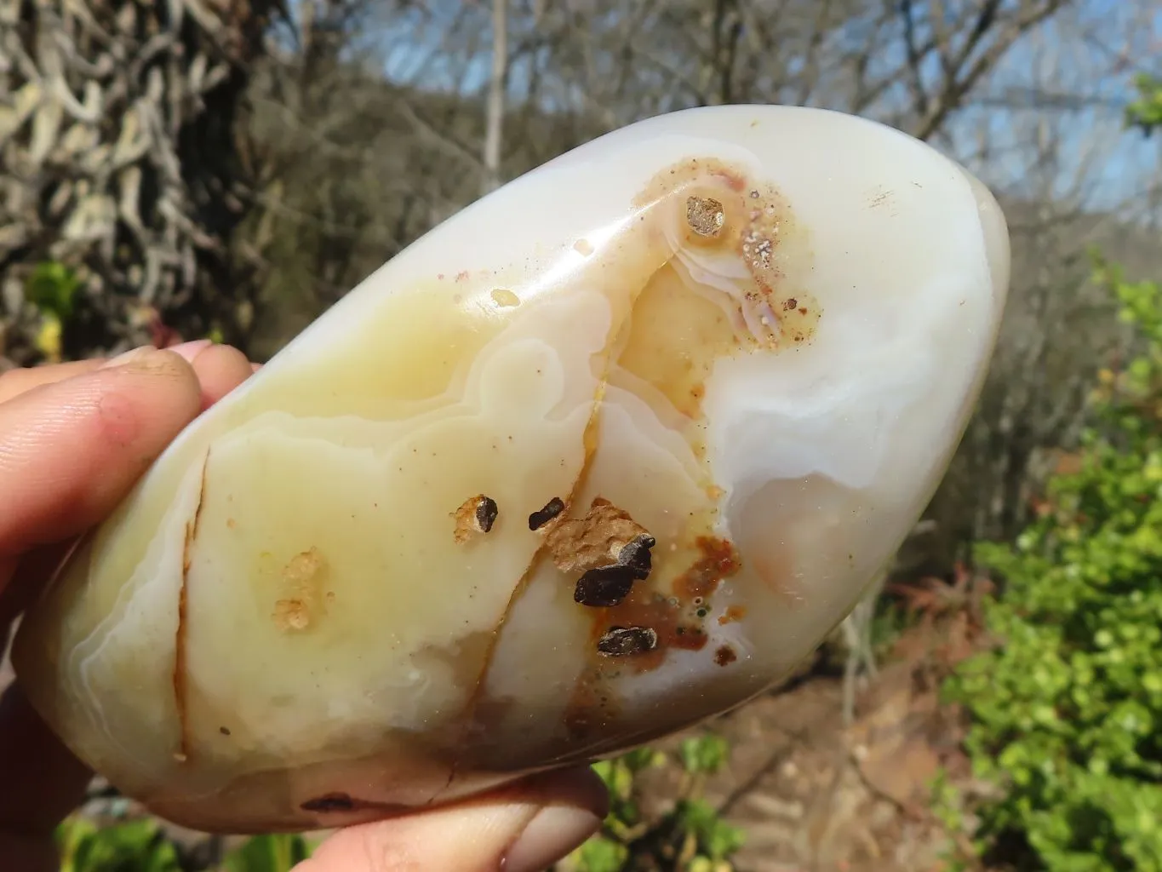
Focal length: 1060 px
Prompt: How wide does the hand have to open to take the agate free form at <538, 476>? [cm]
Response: 6.1 cm.

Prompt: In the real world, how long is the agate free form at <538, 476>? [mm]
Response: 120 mm.

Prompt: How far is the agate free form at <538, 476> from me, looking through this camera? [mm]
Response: 116 mm.

